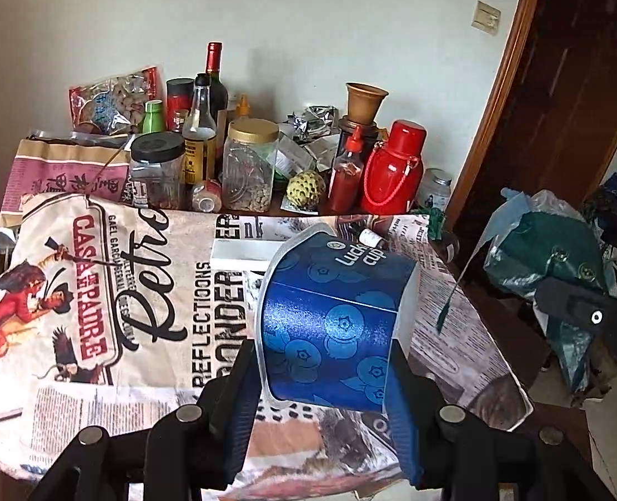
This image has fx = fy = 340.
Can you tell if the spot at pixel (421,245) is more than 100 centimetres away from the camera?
No.

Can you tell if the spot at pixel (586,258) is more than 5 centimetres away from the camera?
Yes.

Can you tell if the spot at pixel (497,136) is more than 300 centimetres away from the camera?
No.

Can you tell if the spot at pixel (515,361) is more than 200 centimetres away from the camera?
No.

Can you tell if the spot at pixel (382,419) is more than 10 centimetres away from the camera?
Yes.

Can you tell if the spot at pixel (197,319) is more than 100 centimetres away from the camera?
No.

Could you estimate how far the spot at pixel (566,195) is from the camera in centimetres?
Its depth is about 132.0 centimetres.

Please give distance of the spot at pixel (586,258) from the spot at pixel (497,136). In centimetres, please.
Around 188.9 centimetres, point to point.

